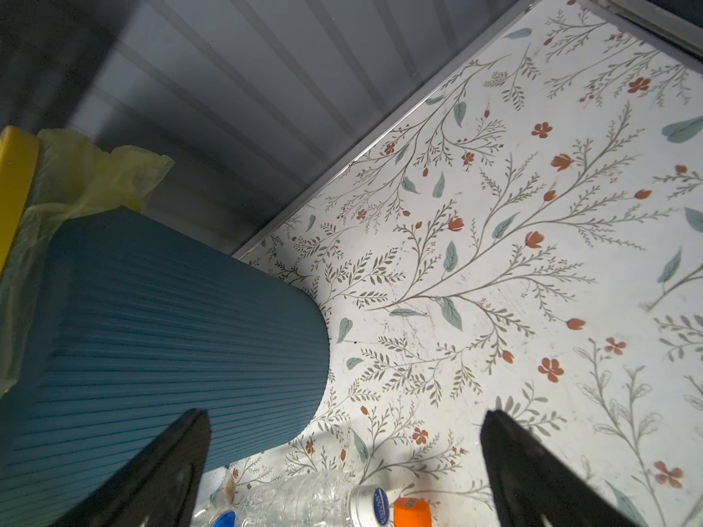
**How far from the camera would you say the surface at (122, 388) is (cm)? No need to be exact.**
That's 18 centimetres.

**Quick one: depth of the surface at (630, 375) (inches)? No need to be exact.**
The depth is 9 inches.

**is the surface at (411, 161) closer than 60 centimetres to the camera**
Yes

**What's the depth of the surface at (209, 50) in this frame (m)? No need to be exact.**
The surface at (209, 50) sits about 0.31 metres away.

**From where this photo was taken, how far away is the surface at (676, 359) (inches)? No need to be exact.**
It's about 8 inches away.

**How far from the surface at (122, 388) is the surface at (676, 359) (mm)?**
They're about 359 millimetres apart.

